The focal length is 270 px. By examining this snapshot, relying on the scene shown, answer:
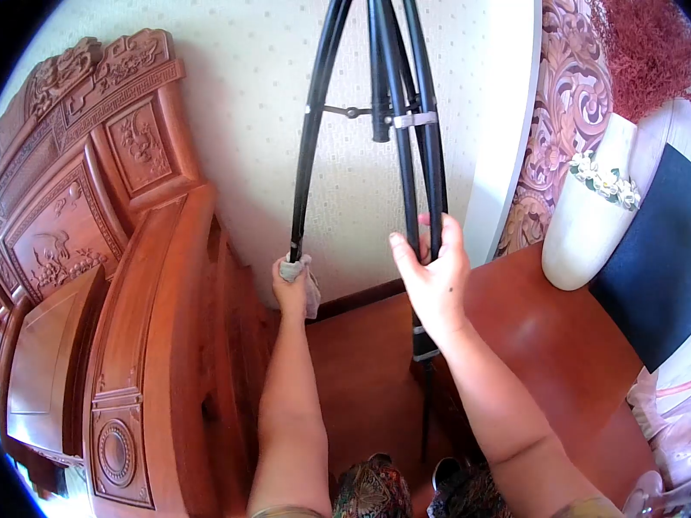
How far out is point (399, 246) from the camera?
0.257m

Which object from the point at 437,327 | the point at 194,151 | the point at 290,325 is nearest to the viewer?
the point at 437,327

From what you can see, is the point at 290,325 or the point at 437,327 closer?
the point at 437,327

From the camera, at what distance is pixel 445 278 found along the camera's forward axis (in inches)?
9.25

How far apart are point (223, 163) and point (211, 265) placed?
26.3 cm

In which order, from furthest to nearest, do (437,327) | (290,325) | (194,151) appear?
(194,151) → (290,325) → (437,327)

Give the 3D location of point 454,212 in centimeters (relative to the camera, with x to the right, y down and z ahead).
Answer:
(39.0, -17.0, 88.9)

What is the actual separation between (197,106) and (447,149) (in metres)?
0.709

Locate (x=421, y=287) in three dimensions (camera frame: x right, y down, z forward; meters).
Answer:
(0.073, 0.027, 0.247)

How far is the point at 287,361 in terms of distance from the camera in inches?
13.65

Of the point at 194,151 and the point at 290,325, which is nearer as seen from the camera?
the point at 290,325

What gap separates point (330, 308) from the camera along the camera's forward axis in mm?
978

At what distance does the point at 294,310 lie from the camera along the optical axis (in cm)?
43.5

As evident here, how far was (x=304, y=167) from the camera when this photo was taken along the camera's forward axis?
34.2 cm

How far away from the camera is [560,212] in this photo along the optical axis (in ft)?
1.295

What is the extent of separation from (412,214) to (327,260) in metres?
0.635

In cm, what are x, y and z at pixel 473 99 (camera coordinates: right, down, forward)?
(37.1, -49.0, 62.5)

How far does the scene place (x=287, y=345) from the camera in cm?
37.5

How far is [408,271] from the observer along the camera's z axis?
9.89 inches

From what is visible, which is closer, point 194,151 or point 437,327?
point 437,327

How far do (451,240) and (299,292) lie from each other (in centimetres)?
30.3

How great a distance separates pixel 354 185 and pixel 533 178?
1.855 feet

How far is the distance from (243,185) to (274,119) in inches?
7.03
